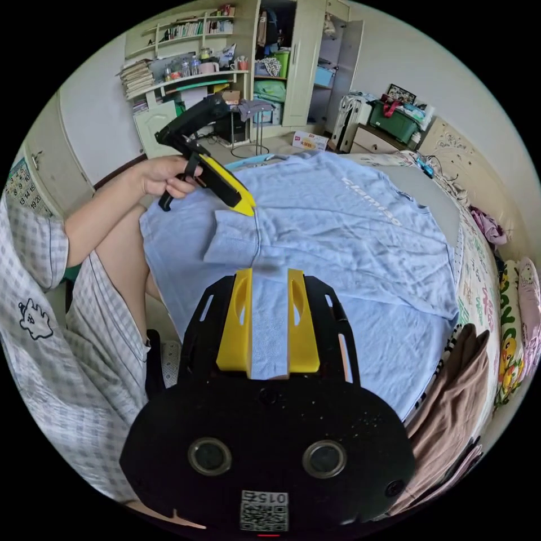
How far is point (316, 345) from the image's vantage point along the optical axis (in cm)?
6.7

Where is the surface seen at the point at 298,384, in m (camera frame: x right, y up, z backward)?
(0.011, -0.039, -0.048)

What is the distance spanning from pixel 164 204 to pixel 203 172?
0.125 m

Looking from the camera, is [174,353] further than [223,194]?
Yes

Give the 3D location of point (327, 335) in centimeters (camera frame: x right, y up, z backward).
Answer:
(2.8, -2.9, -7.0)

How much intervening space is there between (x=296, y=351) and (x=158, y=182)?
0.373 m

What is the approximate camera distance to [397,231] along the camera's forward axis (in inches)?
13.68

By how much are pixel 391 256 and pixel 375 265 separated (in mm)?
69

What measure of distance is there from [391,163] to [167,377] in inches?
60.82

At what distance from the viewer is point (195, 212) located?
31.7 cm

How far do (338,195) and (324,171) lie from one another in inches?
5.67

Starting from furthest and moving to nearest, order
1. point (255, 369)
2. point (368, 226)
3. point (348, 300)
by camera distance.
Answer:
point (368, 226) > point (348, 300) > point (255, 369)

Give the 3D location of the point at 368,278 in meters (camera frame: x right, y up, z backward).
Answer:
(0.189, -0.008, -0.269)

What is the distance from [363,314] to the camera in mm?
245

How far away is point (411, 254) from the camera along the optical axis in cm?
31.5

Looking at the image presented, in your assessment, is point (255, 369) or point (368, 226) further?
point (368, 226)

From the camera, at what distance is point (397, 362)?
0.667ft

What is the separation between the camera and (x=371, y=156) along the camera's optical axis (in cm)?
72.2

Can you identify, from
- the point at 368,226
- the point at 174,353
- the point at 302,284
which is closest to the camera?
the point at 302,284

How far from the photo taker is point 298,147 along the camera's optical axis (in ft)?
6.033

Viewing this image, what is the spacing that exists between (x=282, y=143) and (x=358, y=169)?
2079mm

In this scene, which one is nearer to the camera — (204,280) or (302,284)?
(302,284)

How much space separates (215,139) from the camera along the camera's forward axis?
1.882m
